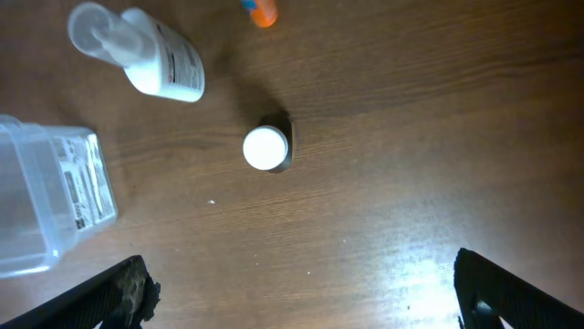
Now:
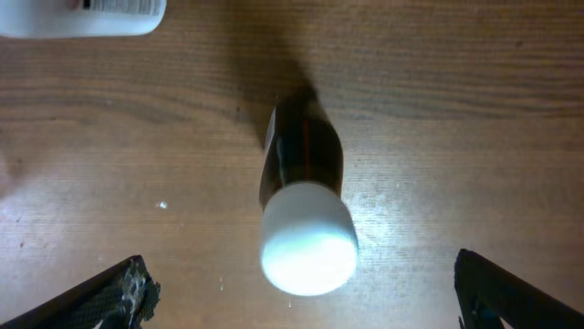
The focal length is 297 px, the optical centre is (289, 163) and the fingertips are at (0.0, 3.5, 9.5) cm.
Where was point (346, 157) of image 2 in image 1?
[315, 147]
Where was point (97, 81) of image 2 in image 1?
[174, 132]
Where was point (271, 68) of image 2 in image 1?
[260, 105]
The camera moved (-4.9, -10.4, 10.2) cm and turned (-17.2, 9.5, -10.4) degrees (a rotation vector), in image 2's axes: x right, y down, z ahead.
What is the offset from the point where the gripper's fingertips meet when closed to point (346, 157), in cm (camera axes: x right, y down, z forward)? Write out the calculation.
Same point in image 1: (315, 147)
Lens distortion: small
With the camera's turn undone = (315, 147) rotated by (17.2, -9.5, 10.4) degrees = (277, 54)
Shift in y = 54 - 157 = -103 px
Pixels from centre = 54 - 163 = -109 px
Depth = (focal length * move down - pixels from centre * move ahead) / shift = (297 * (-10.4) - (-109) * 10.2) / (-103) = (-3088.8 - (-1111.8)) / (-103) = -1977 / (-103) = 19.2 cm
Right of the camera = (x - centre x) * depth / focal length = (346 - 289) * 19.2 / 297 = 3.7 cm
Down from the camera = (y - centre y) * depth / focal length = (157 - 163) * 19.2 / 297 = -0.4 cm
From the fingertips = (right, down, depth) - fingertips = (3.7, -0.4, 19.2) - (0.0, 3.5, 9.5) = (3.7, -3.9, 9.7) cm
Would the fingertips close on that exact spot? no
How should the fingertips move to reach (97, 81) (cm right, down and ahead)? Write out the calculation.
Same point in image 1: (174, 132)
Lens distortion: small
With the camera's turn undone = (174, 132) rotated by (17.2, -9.5, 10.4) degrees = (116, -1)
Shift in y = -1 - 81 = -82 px
Pixels from centre = -1 - 163 = -164 px
Depth = (focal length * move down - pixels from centre * move ahead) / shift = (297 * (-10.4) - (-164) * 10.2) / (-82) = (-3088.8 - (-1672.8)) / (-82) = -1416 / (-82) = 17.3 cm
Right of the camera = (x - centre x) * depth / focal length = (97 - 289) * 17.3 / 297 = -11.2 cm
Down from the camera = (y - centre y) * depth / focal length = (81 - 163) * 17.3 / 297 = -4.8 cm
From the fingertips = (right, down, depth) - fingertips = (-11.2, -4.8, 17.3) - (0.0, 3.5, 9.5) = (-11.2, -8.3, 7.8) cm
Would the fingertips close on that exact spot? no
